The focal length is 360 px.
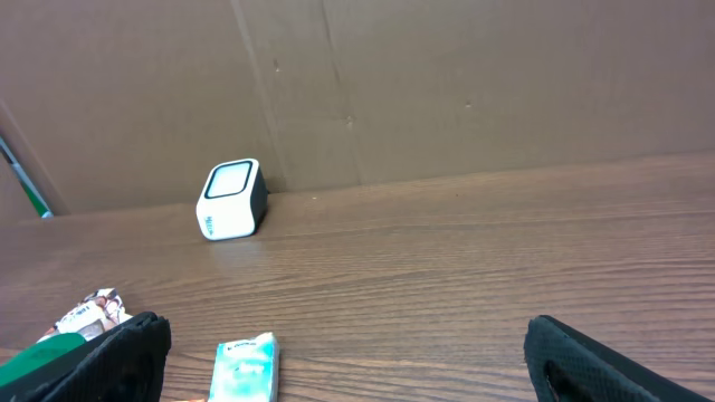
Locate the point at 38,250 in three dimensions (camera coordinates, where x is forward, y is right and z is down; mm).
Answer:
(685, -602, 98)

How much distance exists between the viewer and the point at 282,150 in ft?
2.176

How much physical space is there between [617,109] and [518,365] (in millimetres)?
421

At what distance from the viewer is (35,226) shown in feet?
2.730

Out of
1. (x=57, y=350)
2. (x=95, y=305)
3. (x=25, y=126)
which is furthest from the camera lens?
(x=25, y=126)

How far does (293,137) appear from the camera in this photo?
645mm

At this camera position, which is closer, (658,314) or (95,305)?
(658,314)

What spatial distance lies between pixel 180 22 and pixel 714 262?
2.469 feet

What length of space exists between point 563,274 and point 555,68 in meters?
0.304

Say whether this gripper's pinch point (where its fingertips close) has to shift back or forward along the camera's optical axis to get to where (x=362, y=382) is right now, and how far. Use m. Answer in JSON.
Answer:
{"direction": "forward", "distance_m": 0.196}

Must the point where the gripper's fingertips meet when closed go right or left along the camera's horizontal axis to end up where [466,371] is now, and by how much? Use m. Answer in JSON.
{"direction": "right", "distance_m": 0.087}

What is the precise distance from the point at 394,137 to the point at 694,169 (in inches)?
15.94

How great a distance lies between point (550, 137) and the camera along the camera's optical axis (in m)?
0.544

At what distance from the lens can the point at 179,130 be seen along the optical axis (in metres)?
0.696

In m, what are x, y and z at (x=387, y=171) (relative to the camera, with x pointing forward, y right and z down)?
(0.633, 0.057, -0.049)

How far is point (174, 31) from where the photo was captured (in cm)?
60.2

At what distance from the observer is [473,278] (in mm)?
372

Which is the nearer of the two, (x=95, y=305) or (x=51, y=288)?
(x=95, y=305)

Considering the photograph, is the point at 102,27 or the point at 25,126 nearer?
the point at 102,27

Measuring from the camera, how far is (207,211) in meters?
0.546

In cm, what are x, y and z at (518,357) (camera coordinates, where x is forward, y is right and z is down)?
(28.0, 12.8, 12.4)

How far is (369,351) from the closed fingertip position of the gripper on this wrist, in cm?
24.3

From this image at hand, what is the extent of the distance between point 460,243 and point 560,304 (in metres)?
0.131

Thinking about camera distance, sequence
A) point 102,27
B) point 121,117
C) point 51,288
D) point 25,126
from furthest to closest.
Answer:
point 25,126 → point 121,117 → point 102,27 → point 51,288

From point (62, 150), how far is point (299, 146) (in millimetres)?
571

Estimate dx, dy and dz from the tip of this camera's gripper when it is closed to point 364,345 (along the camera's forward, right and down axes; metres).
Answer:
(0.228, 0.010, 0.096)

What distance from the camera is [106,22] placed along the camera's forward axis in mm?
624
